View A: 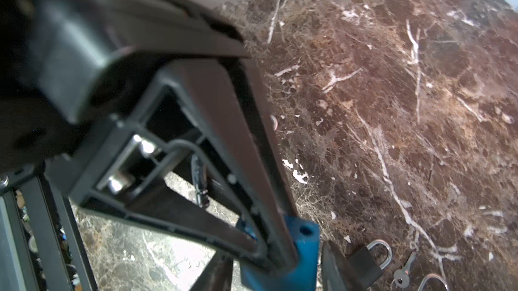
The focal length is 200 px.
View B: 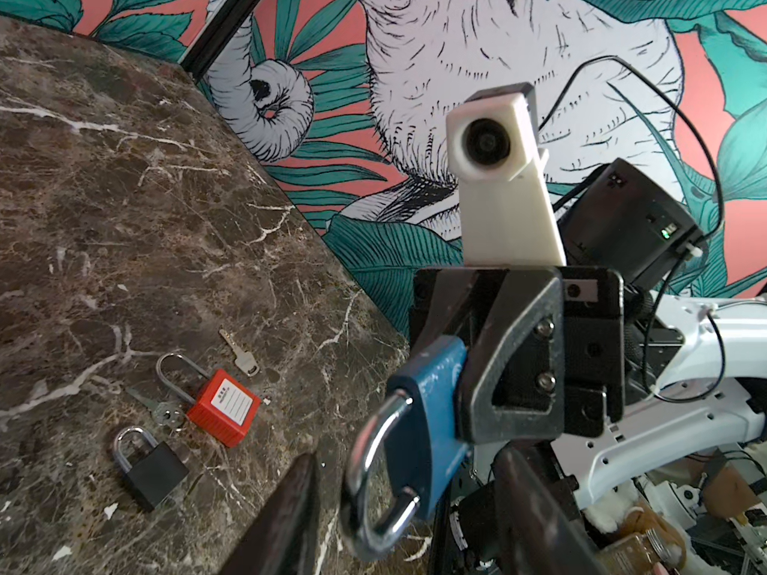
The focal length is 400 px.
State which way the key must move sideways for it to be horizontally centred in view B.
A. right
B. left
A.
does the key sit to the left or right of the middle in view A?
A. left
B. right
B.
